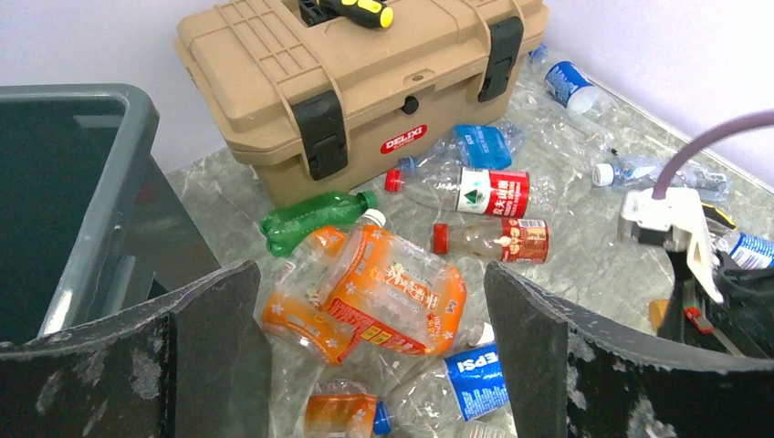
Q: Which direction should the gripper move sideways to line up with the red-capped bottle near (493, 239)?
A: right
Q: is the red-capped bottle near (493, 239) down or up from the yellow cap near (385, 20) in the photo? one word answer
A: down
